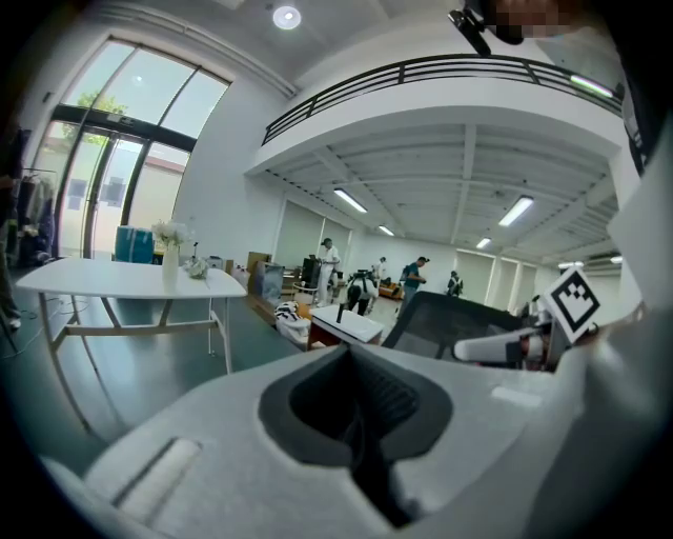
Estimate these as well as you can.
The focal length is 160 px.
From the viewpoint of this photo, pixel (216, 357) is 1.01 metres away.
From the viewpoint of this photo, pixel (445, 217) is 3.53 metres away.
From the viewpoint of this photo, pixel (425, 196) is 2.84 metres away.
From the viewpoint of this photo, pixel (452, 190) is 2.29 metres away.
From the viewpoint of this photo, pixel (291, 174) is 3.17 metres away.
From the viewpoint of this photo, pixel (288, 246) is 4.24 metres away.
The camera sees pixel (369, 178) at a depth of 2.79 metres.
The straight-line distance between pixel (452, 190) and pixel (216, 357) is 3.85 metres.
